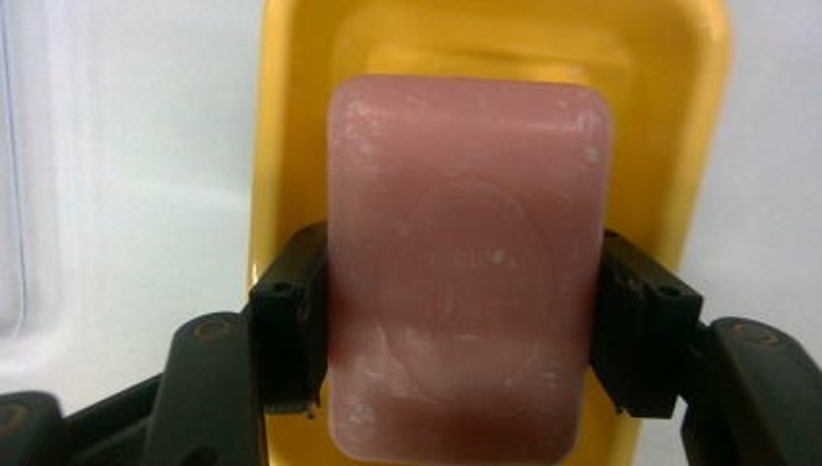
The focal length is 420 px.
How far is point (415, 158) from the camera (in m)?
0.064
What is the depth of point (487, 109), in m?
0.064
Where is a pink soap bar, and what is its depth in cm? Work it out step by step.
Location: (470, 263)
Opposite edges: (330, 266), (595, 277)
Apparent size = √((595 − 330)² + (277 − 266)²) = 265 px
Physical size ≈ 4.5 cm
Depth = focal length × physical size / apparent size = 420 × 4.5 / 265 = 7.1 cm
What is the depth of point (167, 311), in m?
0.135
